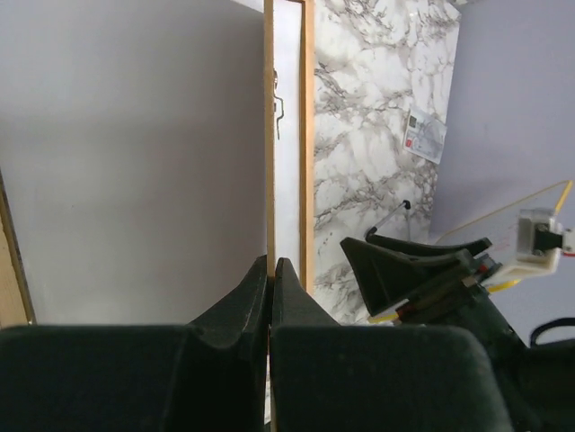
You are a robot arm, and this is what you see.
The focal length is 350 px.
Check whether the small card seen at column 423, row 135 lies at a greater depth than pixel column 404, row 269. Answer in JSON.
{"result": true}

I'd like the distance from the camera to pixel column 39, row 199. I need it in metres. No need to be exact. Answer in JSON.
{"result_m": 0.26}

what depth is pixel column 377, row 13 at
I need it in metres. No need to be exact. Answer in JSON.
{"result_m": 0.52}

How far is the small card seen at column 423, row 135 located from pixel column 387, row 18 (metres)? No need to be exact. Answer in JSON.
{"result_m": 0.24}

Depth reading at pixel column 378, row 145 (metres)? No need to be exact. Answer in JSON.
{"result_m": 0.59}

